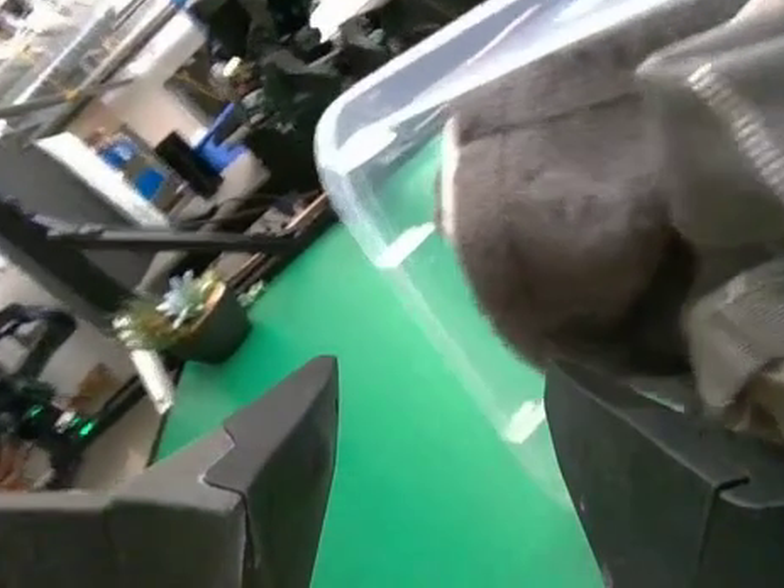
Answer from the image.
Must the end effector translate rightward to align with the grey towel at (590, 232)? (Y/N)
Y

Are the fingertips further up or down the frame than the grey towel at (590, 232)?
down

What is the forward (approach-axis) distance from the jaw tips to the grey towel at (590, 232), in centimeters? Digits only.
1.8

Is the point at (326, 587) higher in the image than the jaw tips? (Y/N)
N

